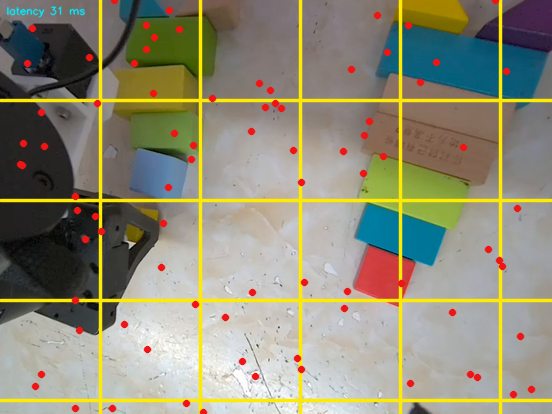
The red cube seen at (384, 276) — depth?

0.250 meters.

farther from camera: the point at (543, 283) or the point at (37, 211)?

The point at (543, 283).

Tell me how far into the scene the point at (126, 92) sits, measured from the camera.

0.266 meters.

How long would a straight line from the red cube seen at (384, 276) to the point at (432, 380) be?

0.076 meters.

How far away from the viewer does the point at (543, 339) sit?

0.252 meters.

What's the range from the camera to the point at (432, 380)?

0.258 meters.

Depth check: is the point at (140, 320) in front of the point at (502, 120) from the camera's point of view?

No.

